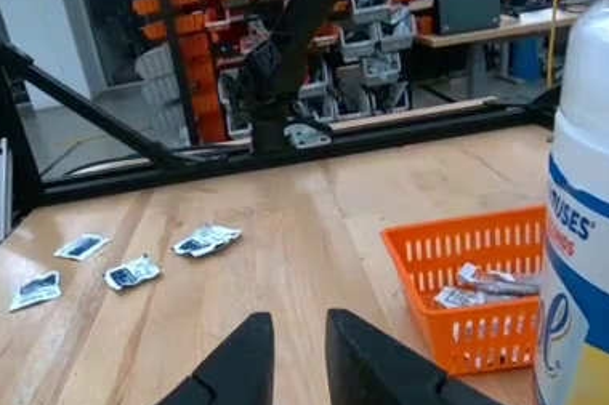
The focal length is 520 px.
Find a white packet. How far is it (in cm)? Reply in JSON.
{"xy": [42, 288], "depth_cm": 51.4}
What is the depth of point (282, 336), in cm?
37.9
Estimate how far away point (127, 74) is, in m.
4.69
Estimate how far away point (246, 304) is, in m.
0.43
